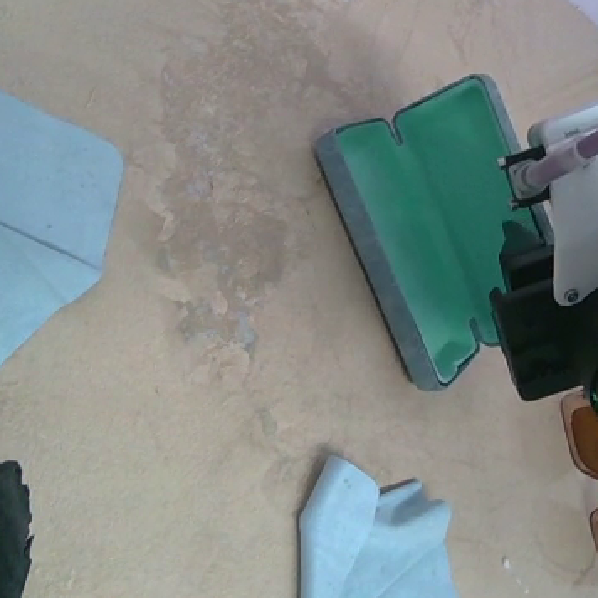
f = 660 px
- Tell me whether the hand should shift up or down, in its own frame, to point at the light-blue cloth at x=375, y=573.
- Down
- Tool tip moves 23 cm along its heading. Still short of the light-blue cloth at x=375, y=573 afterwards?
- No
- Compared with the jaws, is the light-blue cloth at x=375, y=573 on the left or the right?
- Right
